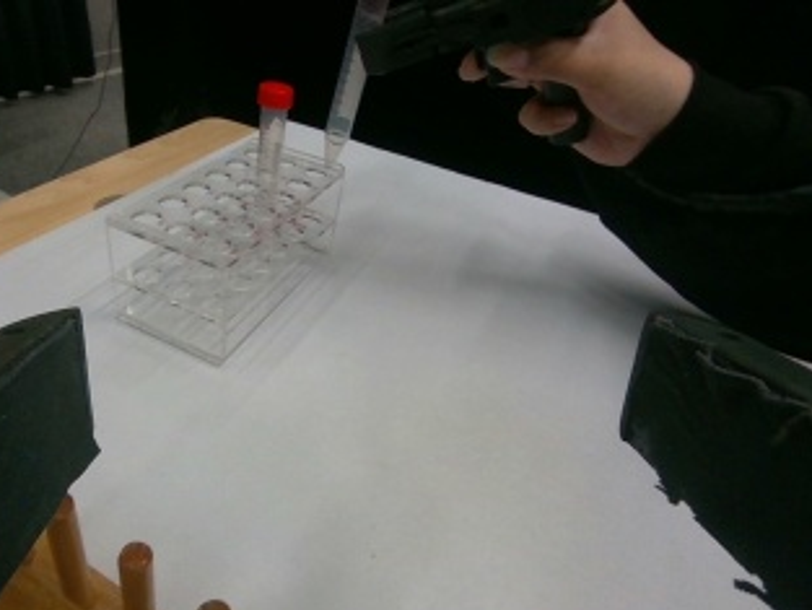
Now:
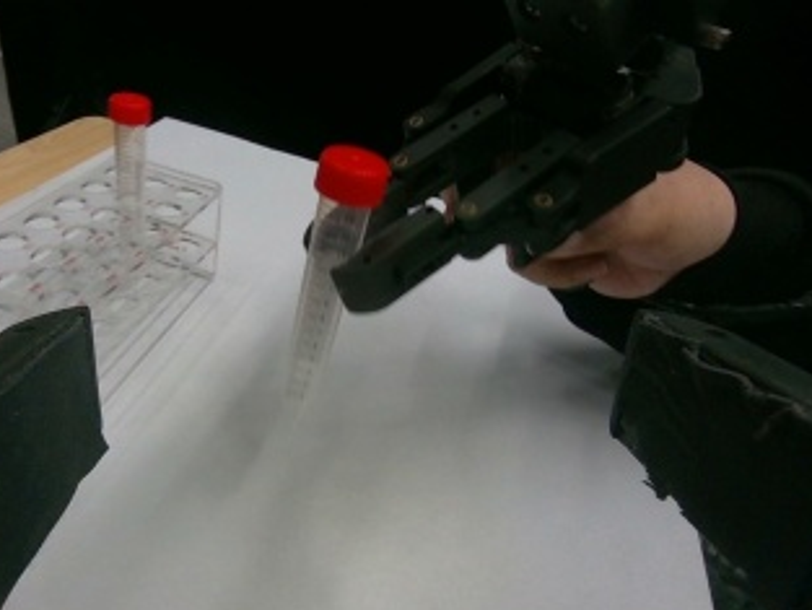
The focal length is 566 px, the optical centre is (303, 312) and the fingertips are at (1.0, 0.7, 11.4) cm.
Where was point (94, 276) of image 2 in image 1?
[244, 231]
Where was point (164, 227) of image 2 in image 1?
[296, 199]
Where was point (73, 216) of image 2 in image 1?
[221, 186]
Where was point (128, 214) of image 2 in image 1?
[265, 187]
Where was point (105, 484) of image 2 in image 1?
[223, 429]
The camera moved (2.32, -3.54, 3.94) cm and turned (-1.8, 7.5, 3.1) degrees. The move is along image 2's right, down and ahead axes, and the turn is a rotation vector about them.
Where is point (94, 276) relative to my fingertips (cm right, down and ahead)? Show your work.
Match in image 1: (244, 231)
Lens distortion: small
Without the rotation = (244, 231) rotated by (1.8, -7.5, -3.1) degrees = (162, 216)
Parallax in x = 162 - 94 = 68 px
Pixels from centre = 162 - 303 = -141 px
Depth = (focal length × move right - pixels from centre × move ahead) / parallax = (566 × 2.32 - (-141) × 3.94) / 68 = (1313.12 - (-555.54)) / 68 = 1868.66 / 68 = 27.5 cm
Right of the camera = (x - centre x) × depth / focal length = (94 - 303) × 27.5 / 566 = -10.2 cm
Down from the camera = (y - centre y) × depth / focal length = (276 - 312) × 27.5 / 566 = -1.7 cm
From the fingertips = (right, down, depth) - fingertips = (-10.2, -1.7, 27.5) - (1.0, 0.7, 11.4) = (-11.2, -2.4, 16.1) cm
Between the fingers? no
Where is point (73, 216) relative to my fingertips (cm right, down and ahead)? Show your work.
Match in image 1: (221, 186)
Lens distortion: small
Without the rotation = (221, 186) rotated by (1.8, -7.5, -3.1) degrees = (135, 170)
Parallax in x = 135 - 73 = 62 px
Pixels from centre = 135 - 303 = -168 px
Depth = (focal length × move right - pixels from centre × move ahead) / parallax = (566 × 2.32 - (-168) × 3.94) / 62 = (1313.12 - (-661.92)) / 62 = 1975.04 / 62 = 31.9 cm
Right of the camera = (x - centre x) × depth / focal length = (73 - 303) × 31.9 / 566 = -13.0 cm
Down from the camera = (y - centre y) × depth / focal length = (216 - 312) × 31.9 / 566 = -5.4 cm
From the fingertips = (right, down, depth) - fingertips = (-13.0, -5.4, 31.9) - (1.0, 0.7, 11.4) = (-14.0, -6.1, 20.5) cm
Between the fingers? no
